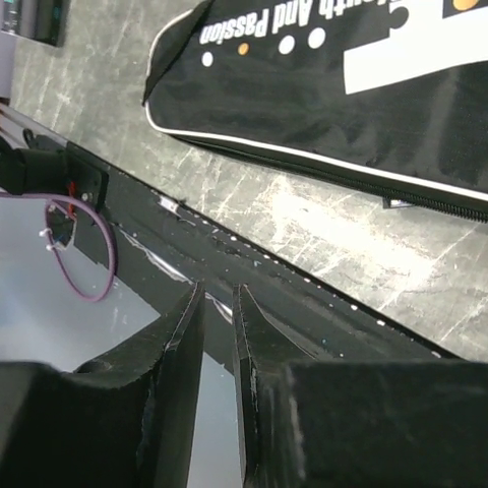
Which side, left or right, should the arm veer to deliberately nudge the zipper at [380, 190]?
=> Right
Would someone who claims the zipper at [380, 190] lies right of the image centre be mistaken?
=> No
